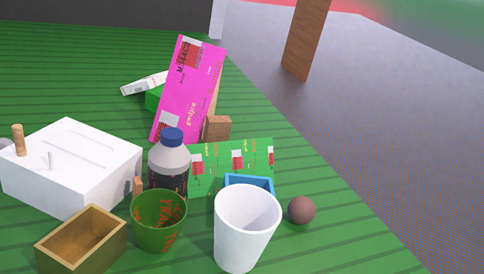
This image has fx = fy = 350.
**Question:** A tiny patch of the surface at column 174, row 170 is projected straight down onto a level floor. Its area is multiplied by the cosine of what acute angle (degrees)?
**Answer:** 89

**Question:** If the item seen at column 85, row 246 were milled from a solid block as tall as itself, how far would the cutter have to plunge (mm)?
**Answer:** 47

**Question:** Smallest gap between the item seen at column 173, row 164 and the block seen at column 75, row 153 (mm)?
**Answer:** 22

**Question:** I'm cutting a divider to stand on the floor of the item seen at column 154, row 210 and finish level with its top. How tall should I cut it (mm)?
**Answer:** 53

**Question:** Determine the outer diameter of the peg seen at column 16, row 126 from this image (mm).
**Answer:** 11

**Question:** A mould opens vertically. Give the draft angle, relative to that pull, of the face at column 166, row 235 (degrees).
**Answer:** 7

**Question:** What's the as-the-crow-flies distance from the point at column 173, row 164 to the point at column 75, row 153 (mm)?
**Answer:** 136

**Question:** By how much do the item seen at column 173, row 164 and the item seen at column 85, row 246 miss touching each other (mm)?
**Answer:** 74

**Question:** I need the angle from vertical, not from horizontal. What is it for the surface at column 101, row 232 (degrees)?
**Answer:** 0

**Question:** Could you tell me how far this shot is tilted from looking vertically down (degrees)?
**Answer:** 58

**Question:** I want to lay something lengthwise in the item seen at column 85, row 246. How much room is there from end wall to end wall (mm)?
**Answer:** 69

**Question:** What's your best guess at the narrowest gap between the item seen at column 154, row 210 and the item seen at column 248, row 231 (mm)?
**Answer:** 34

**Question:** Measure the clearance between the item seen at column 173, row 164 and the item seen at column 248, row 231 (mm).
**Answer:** 68

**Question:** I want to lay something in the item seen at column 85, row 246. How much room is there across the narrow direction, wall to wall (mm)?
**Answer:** 45

